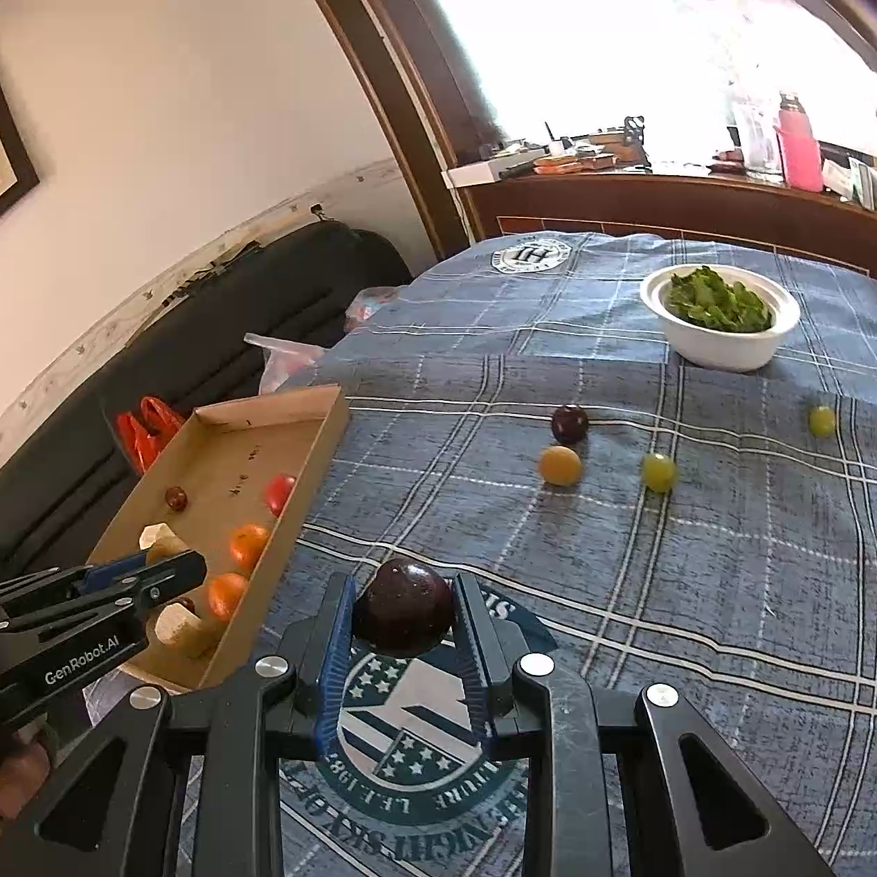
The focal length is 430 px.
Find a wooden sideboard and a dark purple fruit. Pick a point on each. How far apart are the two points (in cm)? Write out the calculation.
Wooden sideboard: pixel (617, 203), depth ≈ 66.3 cm
Dark purple fruit: pixel (405, 610), depth ≈ 10.6 cm
Offset across the image ≈ 74.3 cm
Depth offset = 66.3 - 10.6 = 55.7 cm
Straight-line distance = √(offset across the image² + depth offset²) = √(74.3² + 55.7²) = 92.9 cm
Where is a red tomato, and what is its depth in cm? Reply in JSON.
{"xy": [275, 494], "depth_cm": 32.3}
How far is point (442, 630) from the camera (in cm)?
10.9
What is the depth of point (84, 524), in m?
1.041
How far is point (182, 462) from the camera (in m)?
0.440
